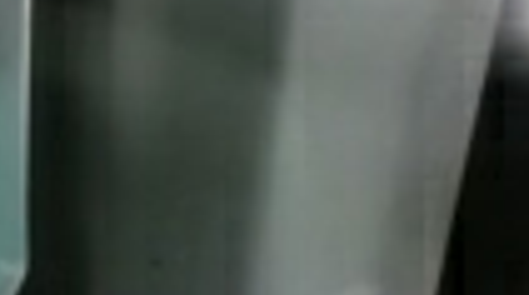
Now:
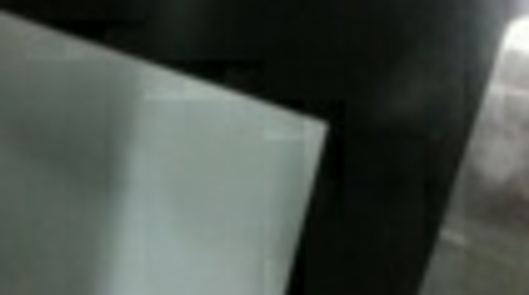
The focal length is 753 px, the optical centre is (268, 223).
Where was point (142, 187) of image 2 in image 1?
[293, 64]
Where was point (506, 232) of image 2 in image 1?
out of view
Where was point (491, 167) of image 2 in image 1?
out of view
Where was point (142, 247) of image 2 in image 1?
[295, 118]
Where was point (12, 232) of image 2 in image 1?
[176, 125]
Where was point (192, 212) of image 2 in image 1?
[340, 78]
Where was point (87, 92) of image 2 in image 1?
out of view
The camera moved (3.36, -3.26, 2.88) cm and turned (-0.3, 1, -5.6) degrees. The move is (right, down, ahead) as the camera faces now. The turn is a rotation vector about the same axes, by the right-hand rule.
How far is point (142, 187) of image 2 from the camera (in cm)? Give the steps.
In image 1: (293, 64)
Lens distortion: small
Corrected for the turn = (293, 64) rotated by (0.3, -1, 5.6) degrees = (295, 63)
Parallax in x = 295 - 142 = 153 px
Pixels from centre = 295 - 268 = 27 px
Depth = (focal length × move right - pixels from centre × move ahead) / parallax = (753 × 3.36 - 27 × 2.88) / 153 = (2530.08 - 77.76) / 153 = 2452.32 / 153 = 16.0 cm
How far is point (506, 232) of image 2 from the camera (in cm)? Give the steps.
In image 1: out of view, so can't triangulate
Depth by eye ≈ 8.5 cm
